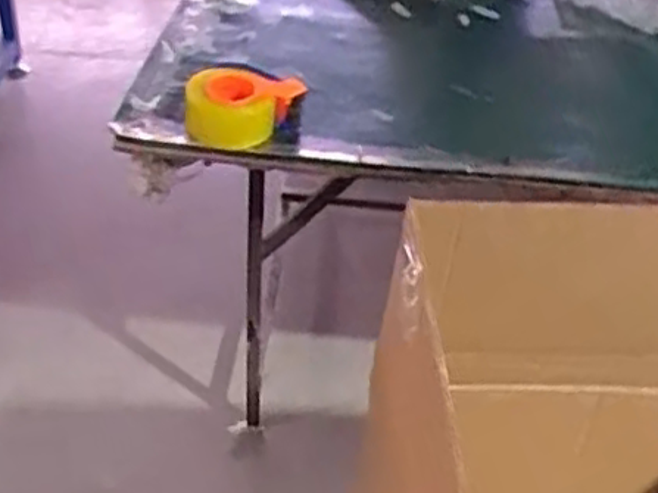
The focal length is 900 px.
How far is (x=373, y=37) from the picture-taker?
1.556 metres

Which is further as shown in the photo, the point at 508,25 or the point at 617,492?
the point at 508,25

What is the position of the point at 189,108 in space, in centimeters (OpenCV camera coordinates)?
(-20.4, -20.2, 130.1)

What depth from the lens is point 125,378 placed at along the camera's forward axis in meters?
1.784

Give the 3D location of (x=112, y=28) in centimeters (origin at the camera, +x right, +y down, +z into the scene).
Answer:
(-55.8, -56.3, 228.6)

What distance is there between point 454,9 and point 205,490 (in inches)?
39.13

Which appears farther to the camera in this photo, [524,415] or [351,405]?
[351,405]

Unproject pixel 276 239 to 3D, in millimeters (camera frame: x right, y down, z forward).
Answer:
(-85, -12, 1433)

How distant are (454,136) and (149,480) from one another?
34.50 inches

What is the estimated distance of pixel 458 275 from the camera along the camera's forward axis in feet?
3.603

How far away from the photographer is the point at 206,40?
148.5 centimetres

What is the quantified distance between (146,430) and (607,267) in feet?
3.180

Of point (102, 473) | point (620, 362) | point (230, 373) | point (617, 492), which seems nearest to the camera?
point (620, 362)

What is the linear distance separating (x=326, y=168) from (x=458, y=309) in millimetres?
339

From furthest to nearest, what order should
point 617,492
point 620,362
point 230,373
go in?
point 230,373
point 617,492
point 620,362

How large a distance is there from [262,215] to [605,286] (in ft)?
1.997

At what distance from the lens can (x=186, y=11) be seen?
1630mm

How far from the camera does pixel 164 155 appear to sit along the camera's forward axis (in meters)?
1.348

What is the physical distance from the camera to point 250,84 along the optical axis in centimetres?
135.1

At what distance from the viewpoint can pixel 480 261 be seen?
3.558 ft

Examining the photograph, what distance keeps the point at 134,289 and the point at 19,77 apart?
3.153 feet

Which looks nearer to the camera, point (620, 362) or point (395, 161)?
point (620, 362)

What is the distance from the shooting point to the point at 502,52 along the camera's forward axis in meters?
1.655
